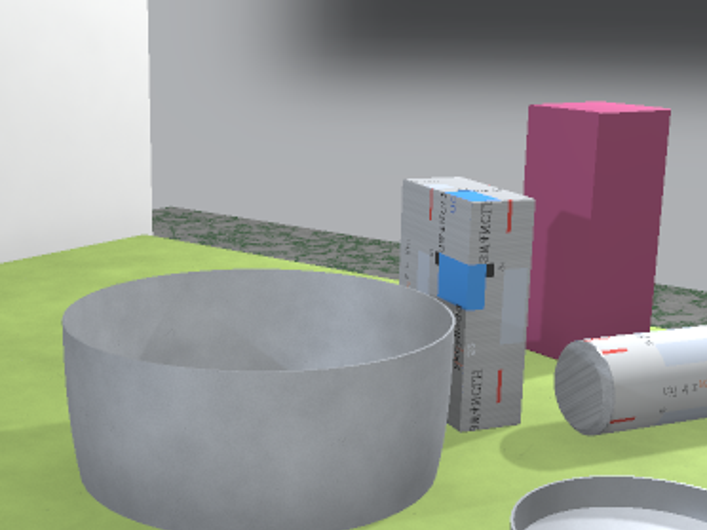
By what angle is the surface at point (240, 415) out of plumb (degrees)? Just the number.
1
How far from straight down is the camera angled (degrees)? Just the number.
77
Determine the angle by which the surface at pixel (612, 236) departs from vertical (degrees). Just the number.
0
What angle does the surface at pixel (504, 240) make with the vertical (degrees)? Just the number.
0
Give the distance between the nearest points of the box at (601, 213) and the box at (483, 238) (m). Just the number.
0.09
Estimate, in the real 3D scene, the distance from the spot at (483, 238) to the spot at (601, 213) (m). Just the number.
0.16
